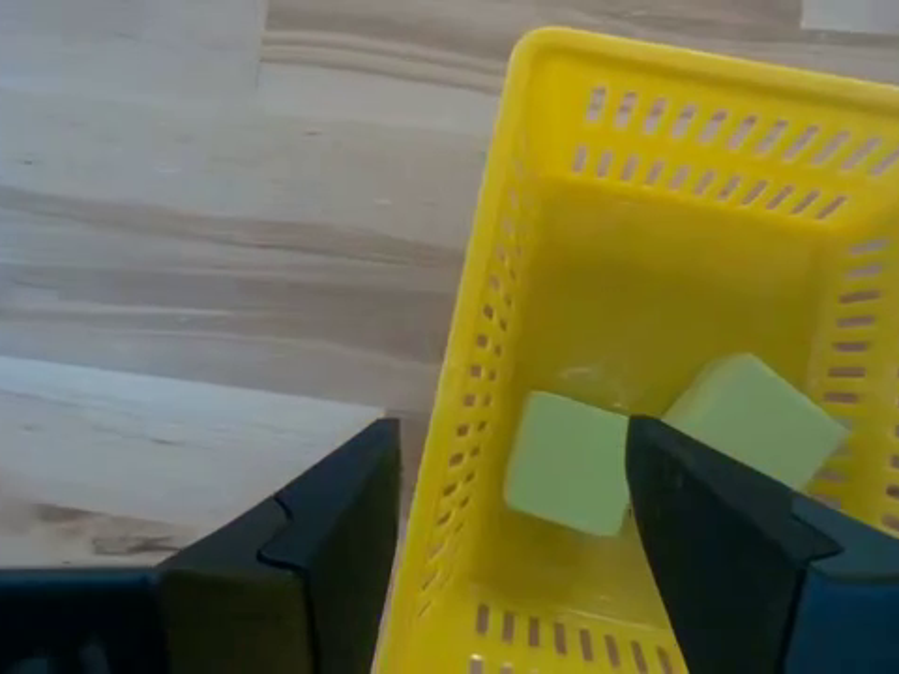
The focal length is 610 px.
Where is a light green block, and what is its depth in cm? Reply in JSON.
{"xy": [566, 476], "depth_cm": 15.1}
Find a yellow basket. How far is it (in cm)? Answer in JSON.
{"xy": [781, 214], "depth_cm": 17.6}
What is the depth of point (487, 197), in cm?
13.2
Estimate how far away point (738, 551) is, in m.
0.069
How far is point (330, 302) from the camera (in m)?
0.196
